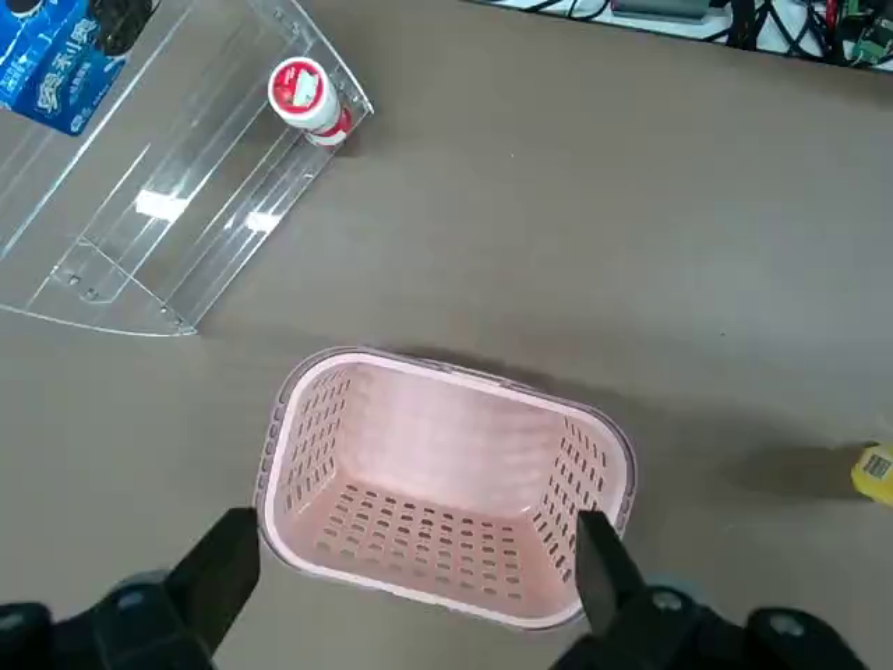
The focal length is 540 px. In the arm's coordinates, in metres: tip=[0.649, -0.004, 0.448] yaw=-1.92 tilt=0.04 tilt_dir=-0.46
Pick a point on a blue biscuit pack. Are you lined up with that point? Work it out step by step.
Blue biscuit pack: at (66, 48)
Going straight down, the gripper lands at: (443, 377)
Offset right in the picture ≈ -0.233 m
Offset up in the picture ≈ 0.222 m
Picture right, in the arm's axes = (cos(yaw), sin(yaw)) = (cos(-1.92), sin(-1.92)) = (-0.342, -0.940)
Picture up, in the arm's axes = (-sin(yaw), cos(yaw)) = (0.940, -0.342)
Move = offset right × picture right + offset up × picture up = -0.233 × (-0.342, -0.940) + 0.222 × (0.940, -0.342) = (0.288, 0.143) m
Target = tip + move = (0.649, -0.004) + (0.288, 0.143) = (0.937, 0.139) m
Length of the move = √(0.288² + 0.143²) = 0.322 m
Lined up (within 0.02 m)? 0.322 ≥ 0.02, so no
